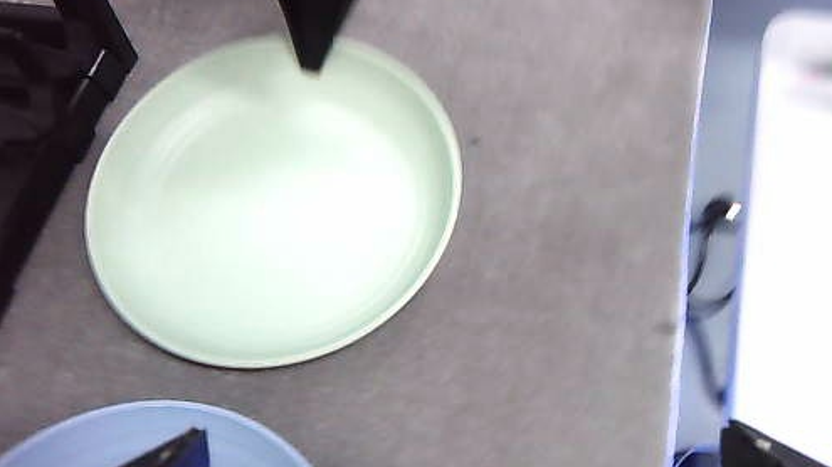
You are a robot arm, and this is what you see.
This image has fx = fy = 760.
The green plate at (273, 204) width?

20.8 centimetres

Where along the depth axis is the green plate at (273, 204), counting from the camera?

44.2 centimetres

